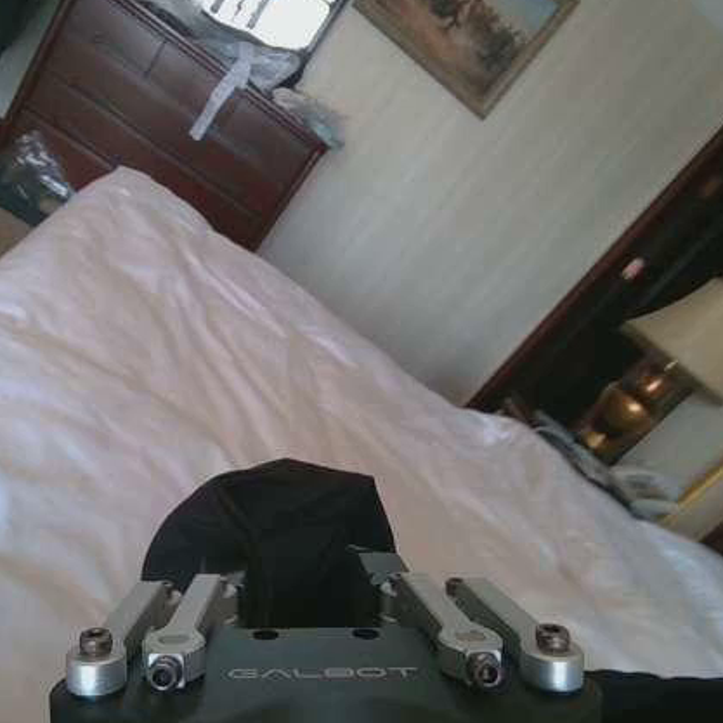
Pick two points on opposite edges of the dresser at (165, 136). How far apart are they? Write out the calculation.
Real size ≈ 111.5 cm
Edges: (50, 50), (276, 220)
Size in pixels = sqrt((276 - 50)^2 + (220 - 50)^2) = 283 px
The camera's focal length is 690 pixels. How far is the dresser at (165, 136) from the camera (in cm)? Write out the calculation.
Distance from the camera = focal length * real size / size in pixels = 690 * 111.5 / 283 = 271.9 cm
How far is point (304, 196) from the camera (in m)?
3.402
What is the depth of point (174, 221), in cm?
139.9
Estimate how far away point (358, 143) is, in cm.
329.6
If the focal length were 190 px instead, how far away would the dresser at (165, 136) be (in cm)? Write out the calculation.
Distance from the camera = focal length * real size / size in pixels = 190 * 111.5 / 283 = 74.9 cm
